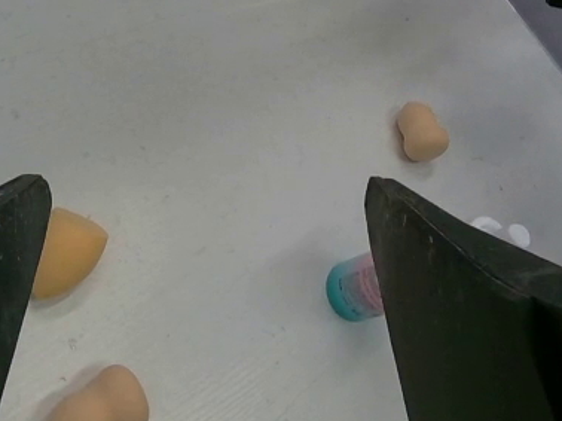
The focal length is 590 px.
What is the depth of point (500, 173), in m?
0.577
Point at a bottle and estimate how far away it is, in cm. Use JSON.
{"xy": [353, 293], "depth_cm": 40.7}
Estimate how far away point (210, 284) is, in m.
0.396
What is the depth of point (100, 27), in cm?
44.7
